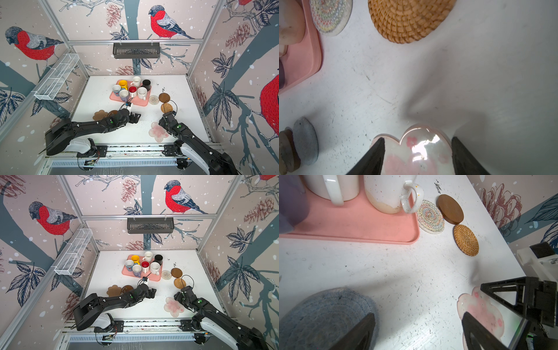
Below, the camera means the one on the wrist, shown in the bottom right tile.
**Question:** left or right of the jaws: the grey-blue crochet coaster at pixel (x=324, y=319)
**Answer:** My answer: left.

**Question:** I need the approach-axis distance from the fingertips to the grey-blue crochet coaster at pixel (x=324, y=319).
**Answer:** About 1.8 cm.

